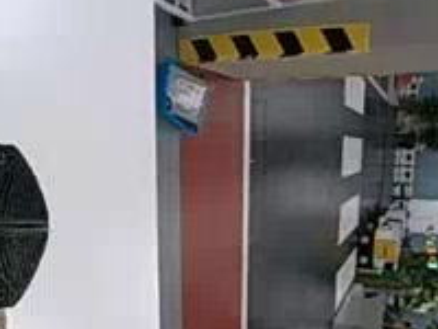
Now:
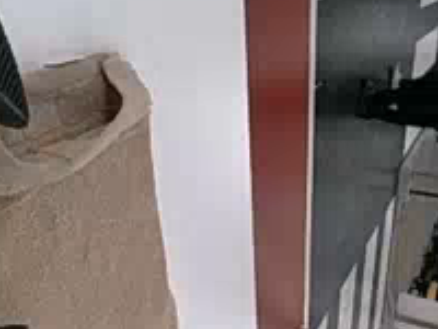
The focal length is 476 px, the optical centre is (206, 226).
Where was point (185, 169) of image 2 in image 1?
[68, 318]
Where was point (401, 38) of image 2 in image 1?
[327, 202]
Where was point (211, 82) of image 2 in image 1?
[110, 216]
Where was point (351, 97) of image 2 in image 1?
[283, 252]
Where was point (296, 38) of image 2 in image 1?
[230, 194]
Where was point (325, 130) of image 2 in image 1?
[258, 282]
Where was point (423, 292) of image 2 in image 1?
out of view
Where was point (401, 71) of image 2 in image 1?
[328, 231]
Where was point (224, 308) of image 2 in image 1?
out of view
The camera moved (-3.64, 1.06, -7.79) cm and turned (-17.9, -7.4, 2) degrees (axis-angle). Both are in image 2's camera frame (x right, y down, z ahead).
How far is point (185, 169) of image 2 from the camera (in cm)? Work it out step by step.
In image 1: (68, 318)
Lens distortion: small
Without the rotation = (68, 318) rotated by (17.9, 7.4, -2) degrees = (135, 171)
Shift in x = 135 - 185 = -50 px
Pixels from centre = 135 - 206 = -71 px
Depth = (focal length × move right - pixels from centre × move ahead) / shift = (476 × (-3.64) - (-71) × (-7.79)) / (-50) = (-1732.64 - 553.09) / (-50) = -2285.73 / (-50) = 45.7 cm
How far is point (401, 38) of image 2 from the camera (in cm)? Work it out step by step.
In image 1: (327, 202)
Lens distortion: small
Without the rotation = (327, 202) rotated by (17.9, 7.4, -2) degrees = (403, 34)
Shift in y = 34 - 38 = -4 px, too small to triangulate
Depth by eye ≈ 512.3 cm
